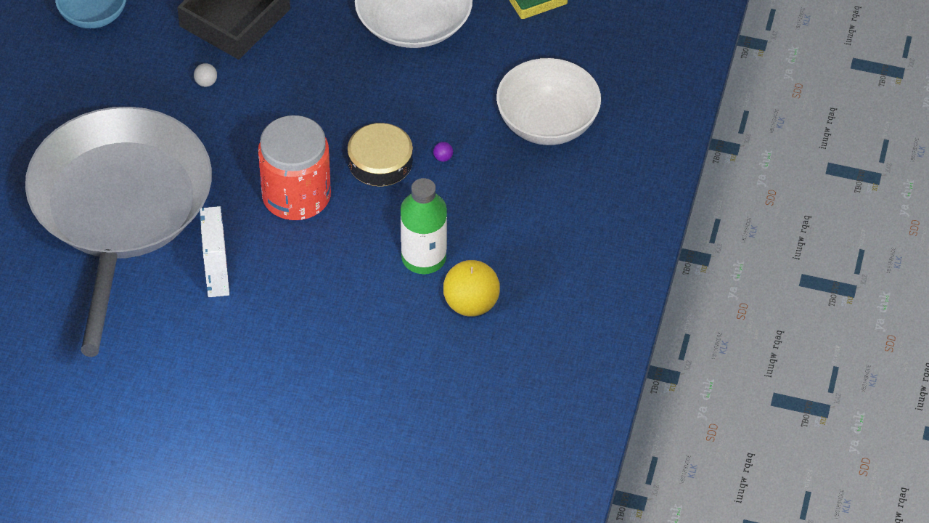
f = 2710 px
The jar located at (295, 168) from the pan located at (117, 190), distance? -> around 0.26m
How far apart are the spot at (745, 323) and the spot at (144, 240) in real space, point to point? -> around 1.26m
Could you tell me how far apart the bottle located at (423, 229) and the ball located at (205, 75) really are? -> around 0.43m
